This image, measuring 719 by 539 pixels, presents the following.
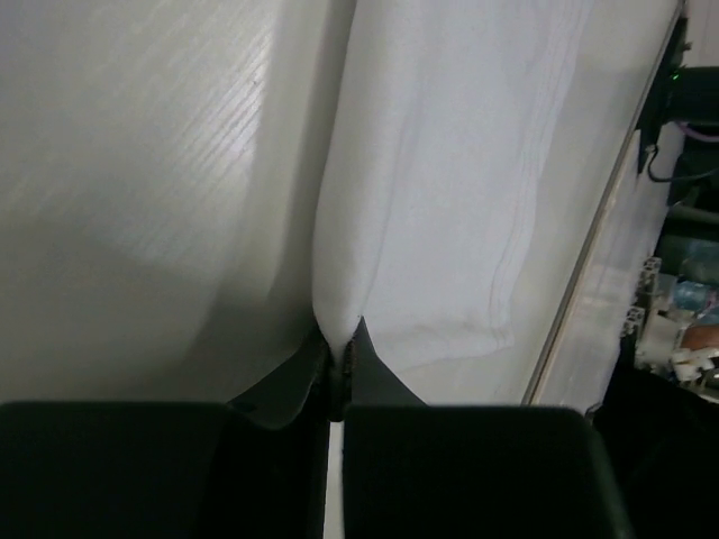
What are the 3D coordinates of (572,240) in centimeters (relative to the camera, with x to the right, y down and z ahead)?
(19.0, -2.9, 39.2)

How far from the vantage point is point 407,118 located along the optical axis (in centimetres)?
14.7

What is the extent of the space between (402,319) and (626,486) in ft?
3.349

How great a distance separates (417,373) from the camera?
212 mm

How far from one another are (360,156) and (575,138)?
256 mm

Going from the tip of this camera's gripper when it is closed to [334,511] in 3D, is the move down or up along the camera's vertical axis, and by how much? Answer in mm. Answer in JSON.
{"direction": "down", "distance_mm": 20}

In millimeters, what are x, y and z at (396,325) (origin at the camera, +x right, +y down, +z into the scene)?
(15, 21, 181)

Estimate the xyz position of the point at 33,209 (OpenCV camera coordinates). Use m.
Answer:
(-0.059, -0.012, 0.078)

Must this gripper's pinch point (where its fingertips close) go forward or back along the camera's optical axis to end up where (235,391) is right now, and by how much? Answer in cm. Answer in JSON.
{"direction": "back", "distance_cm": 2.4}

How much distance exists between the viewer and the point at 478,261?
23.1 cm

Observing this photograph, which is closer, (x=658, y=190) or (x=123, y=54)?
(x=123, y=54)

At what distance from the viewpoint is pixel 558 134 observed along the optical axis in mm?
290

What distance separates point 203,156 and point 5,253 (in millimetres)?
43

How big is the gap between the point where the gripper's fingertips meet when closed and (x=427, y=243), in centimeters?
5.7

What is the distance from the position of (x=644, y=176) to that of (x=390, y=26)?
0.612 m

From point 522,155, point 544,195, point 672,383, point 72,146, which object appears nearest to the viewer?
point 72,146

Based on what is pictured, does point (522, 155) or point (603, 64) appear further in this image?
point (603, 64)

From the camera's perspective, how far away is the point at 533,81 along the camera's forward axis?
229mm

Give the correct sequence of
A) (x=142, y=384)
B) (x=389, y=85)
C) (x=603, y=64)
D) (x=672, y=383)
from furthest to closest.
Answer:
1. (x=672, y=383)
2. (x=603, y=64)
3. (x=389, y=85)
4. (x=142, y=384)

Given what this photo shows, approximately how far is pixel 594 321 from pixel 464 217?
45.6 centimetres

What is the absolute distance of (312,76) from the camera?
0.119 meters

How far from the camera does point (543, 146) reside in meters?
0.267

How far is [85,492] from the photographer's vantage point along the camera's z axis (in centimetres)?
3.0

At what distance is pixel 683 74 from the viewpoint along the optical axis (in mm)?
512

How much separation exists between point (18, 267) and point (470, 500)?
0.283 feet

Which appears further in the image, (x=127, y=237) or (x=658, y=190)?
(x=658, y=190)

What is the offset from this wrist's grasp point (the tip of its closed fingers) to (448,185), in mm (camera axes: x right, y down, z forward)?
(44, -54, 36)
